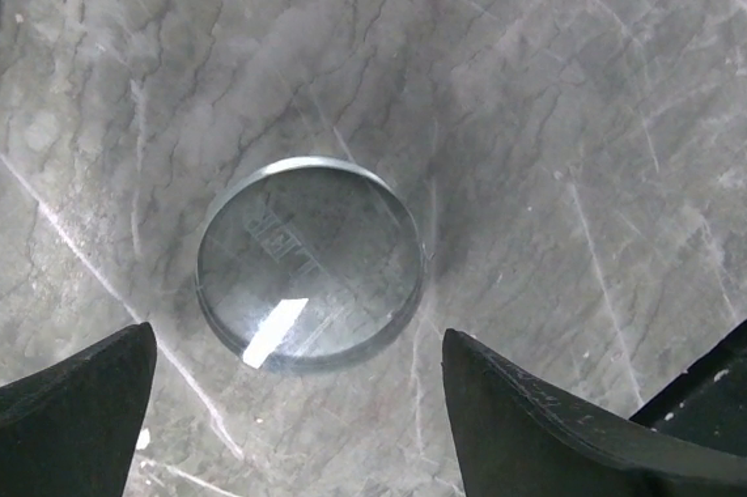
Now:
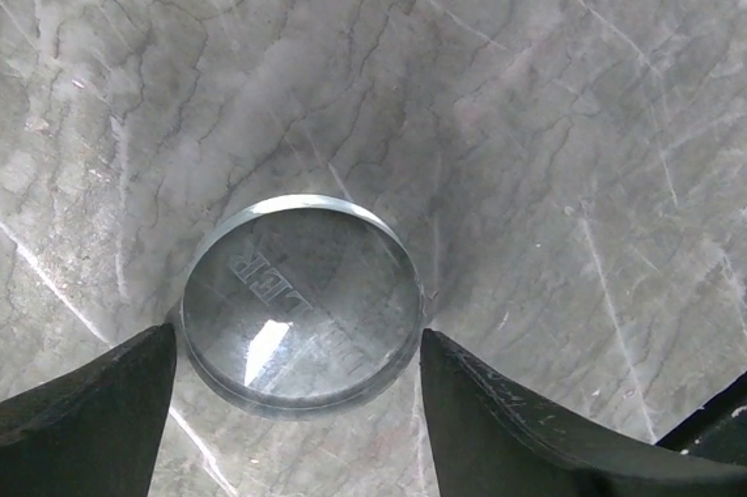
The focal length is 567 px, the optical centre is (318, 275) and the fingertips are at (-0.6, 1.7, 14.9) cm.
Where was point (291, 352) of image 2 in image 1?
[298, 309]
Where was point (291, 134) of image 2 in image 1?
[298, 98]
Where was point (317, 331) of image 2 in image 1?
[323, 289]
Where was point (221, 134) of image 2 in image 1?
[233, 97]
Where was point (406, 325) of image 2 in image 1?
[405, 284]
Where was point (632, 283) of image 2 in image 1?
[618, 247]
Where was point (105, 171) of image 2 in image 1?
[124, 132]
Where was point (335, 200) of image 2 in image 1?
[340, 162]
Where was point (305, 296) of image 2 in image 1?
[312, 253]
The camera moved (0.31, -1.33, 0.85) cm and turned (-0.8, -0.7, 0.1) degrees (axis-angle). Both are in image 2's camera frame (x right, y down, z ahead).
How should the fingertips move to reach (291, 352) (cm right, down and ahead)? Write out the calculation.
Same point in image 1: (298, 309)
Lens distortion: small
Corrected for the turn = (298, 309) rotated by (0.8, 0.7, -0.1) degrees = (305, 301)
Shift in y = 301 - 352 = -51 px
Pixels from centre = 301 - 275 = 26 px
Depth = (focal length * move down - pixels from centre * move ahead) / shift = (567 * (-1.33) - 26 * 0.85) / (-51) = (-754.11 - 22.1) / (-51) = -776.21 / (-51) = 15.2 cm
Right of the camera = (x - centre x) * depth / focal length = (291 - 318) * 15.2 / 567 = -0.7 cm
Down from the camera = (y - centre y) * depth / focal length = (352 - 275) * 15.2 / 567 = 2.1 cm
Offset = (right, down, depth) - fingertips = (-0.7, 2.1, 15.2) - (-0.6, 1.7, 14.9) = (-0.1, 0.4, 0.3) cm
Between the fingers? yes
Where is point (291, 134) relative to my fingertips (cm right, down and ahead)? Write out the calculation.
Same point in image 1: (298, 98)
Lens distortion: small
Corrected for the turn = (298, 98) rotated by (0.8, 0.7, -0.1) degrees = (305, 89)
Shift in y = 89 - 134 = -45 px
Pixels from centre = 89 - 275 = -186 px
Depth = (focal length * move down - pixels from centre * move ahead) / shift = (567 * (-1.33) - (-186) * 0.85) / (-45) = (-754.11 - (-158.1)) / (-45) = -596.01 / (-45) = 13.2 cm
Right of the camera = (x - centre x) * depth / focal length = (291 - 318) * 13.2 / 567 = -0.6 cm
Down from the camera = (y - centre y) * depth / focal length = (134 - 275) * 13.2 / 567 = -3.3 cm
Offset = (right, down, depth) - fingertips = (-0.6, -3.3, 13.2) - (-0.6, 1.7, 14.9) = (0.0, -5.0, -1.7) cm
Between the fingers? no
